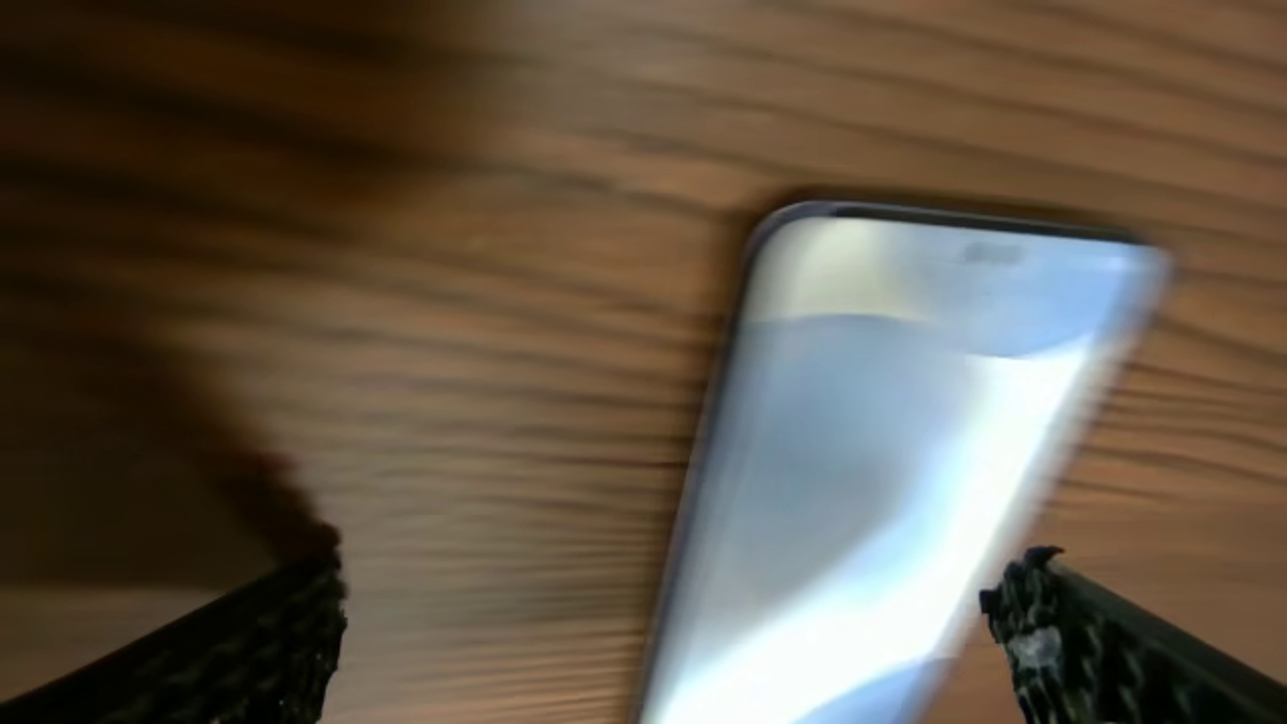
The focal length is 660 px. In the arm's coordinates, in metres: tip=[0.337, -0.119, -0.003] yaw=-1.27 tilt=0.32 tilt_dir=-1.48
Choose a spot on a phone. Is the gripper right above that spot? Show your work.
Phone: pixel (936, 324)
Spot straight below the gripper: (610, 519)
Gap right in the picture ≈ 0.052 m
Gap up in the picture ≈ 0.031 m
Picture right, in the arm's axes = (cos(yaw), sin(yaw)) = (cos(-1.27), sin(-1.27)) = (0.296, -0.955)
Picture up, in the arm's axes = (-sin(yaw), cos(yaw)) = (0.955, 0.296)
Move = gap right × picture right + gap up × picture up = 0.052 × (0.296, -0.955) + 0.031 × (0.955, 0.296) = (0.045, -0.040) m
Target = tip + move = (0.337, -0.119) + (0.045, -0.040) = (0.382, -0.159) m
Distance to move = √(0.045² + (-0.040)²) = 0.060 m
Lined up (within 0.02 m)? 0.060 ≥ 0.02, so no
